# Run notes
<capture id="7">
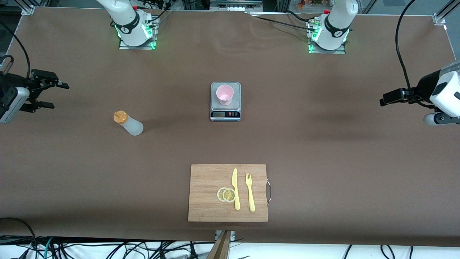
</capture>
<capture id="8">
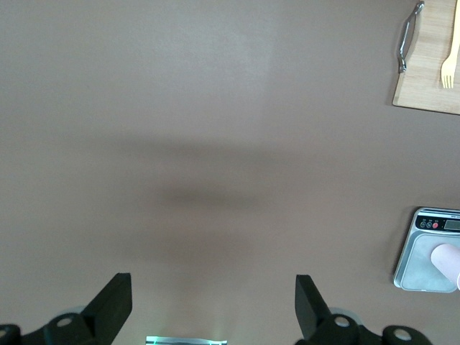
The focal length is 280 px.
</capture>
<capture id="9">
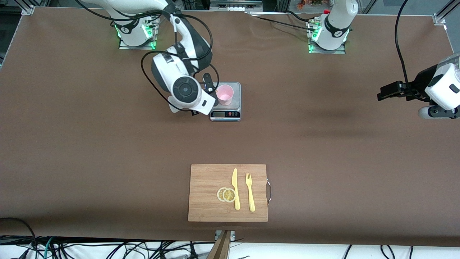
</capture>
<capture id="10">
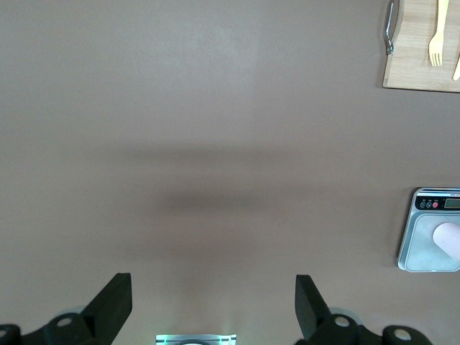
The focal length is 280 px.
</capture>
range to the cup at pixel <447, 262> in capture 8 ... 563 mm
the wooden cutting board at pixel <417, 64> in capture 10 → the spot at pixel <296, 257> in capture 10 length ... 465 mm
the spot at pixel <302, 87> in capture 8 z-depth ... 521 mm
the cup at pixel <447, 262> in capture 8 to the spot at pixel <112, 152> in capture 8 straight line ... 703 mm
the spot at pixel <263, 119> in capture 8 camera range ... 533 mm
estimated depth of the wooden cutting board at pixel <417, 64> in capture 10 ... 534 mm
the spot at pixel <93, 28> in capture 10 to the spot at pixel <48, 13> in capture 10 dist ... 73 mm
